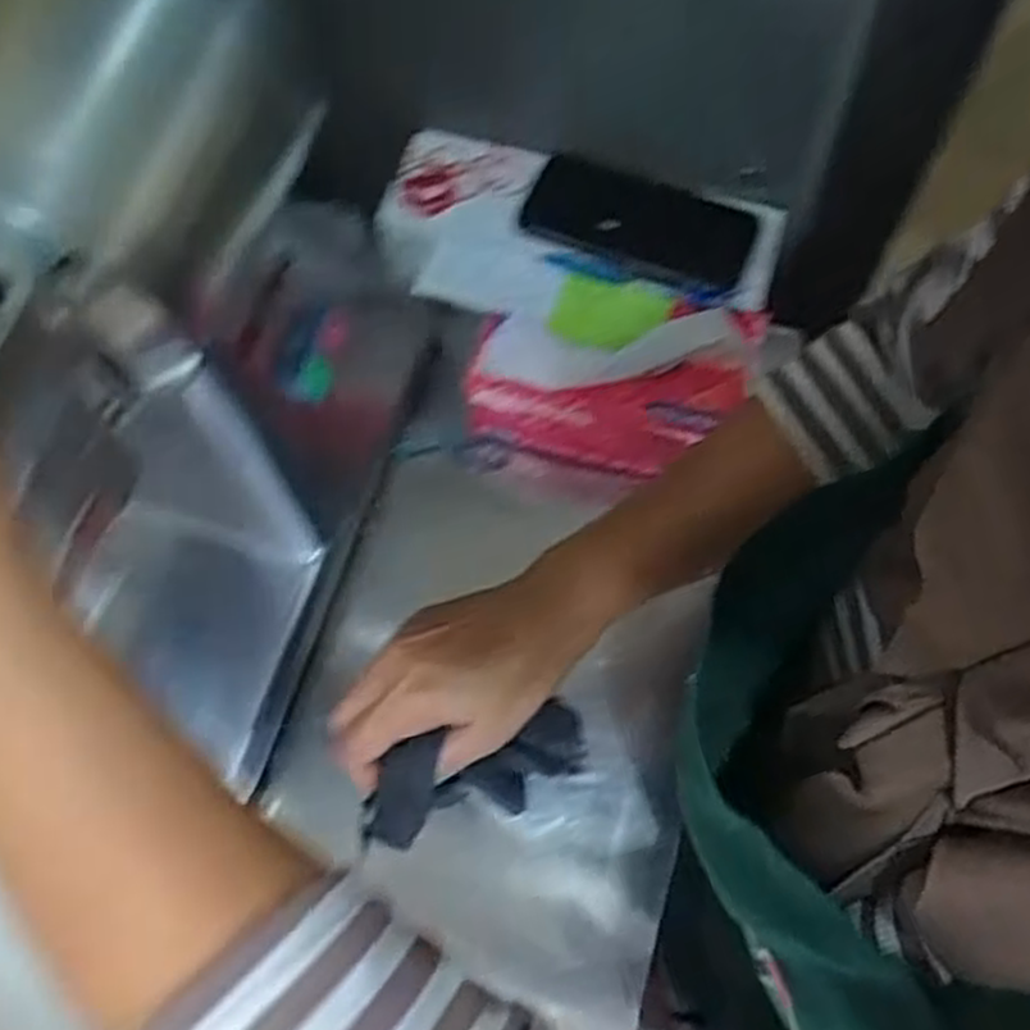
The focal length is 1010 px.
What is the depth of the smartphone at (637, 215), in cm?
70.8
